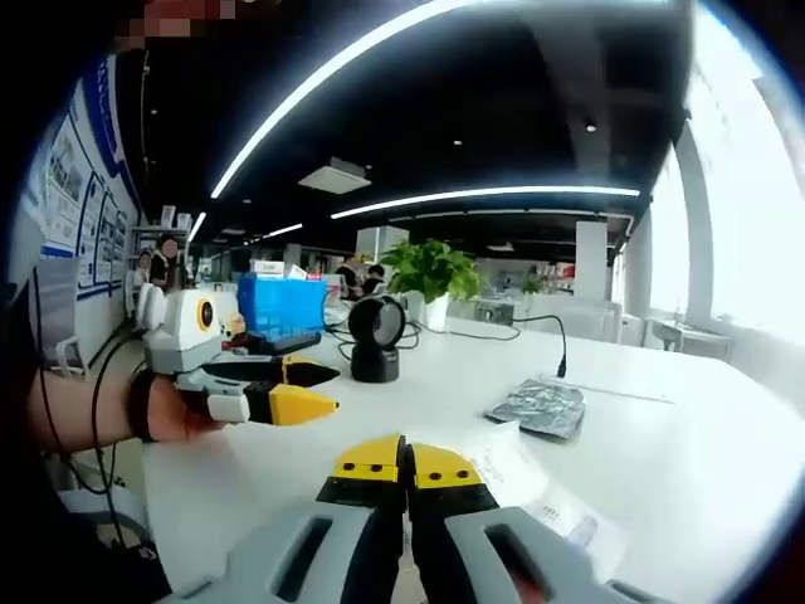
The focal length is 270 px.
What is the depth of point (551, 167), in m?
2.974
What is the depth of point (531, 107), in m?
1.933
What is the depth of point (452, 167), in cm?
351.1
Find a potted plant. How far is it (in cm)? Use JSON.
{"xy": [432, 269], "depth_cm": 86.8}
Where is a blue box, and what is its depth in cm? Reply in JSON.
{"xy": [281, 308], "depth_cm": 61.0}
